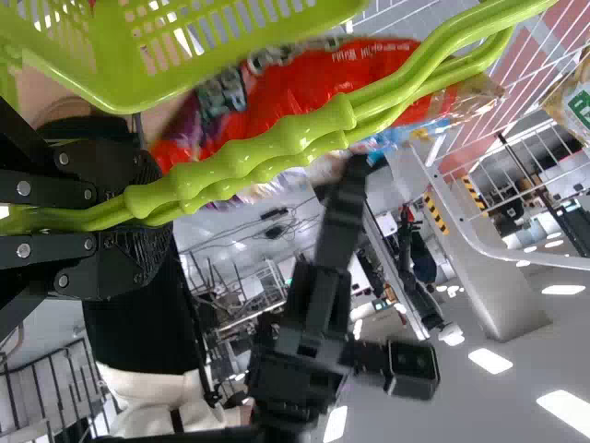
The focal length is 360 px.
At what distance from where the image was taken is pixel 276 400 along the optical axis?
1.245 feet

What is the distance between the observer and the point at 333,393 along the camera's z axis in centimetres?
36.3

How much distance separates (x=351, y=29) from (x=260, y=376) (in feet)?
1.80

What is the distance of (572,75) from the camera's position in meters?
0.44

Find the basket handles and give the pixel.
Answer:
(241, 161)

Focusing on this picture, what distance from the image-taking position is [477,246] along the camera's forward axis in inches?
19.76

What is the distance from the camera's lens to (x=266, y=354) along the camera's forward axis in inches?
14.57

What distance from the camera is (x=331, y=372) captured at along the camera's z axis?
348 mm

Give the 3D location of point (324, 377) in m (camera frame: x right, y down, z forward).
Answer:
(0.030, 0.161, 0.364)

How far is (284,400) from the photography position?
1.240 ft

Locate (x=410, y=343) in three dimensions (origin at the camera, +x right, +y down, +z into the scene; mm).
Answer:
(109, 118, 338)

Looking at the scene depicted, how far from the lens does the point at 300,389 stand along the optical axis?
37.2 cm

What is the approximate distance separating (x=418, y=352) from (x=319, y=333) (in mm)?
106
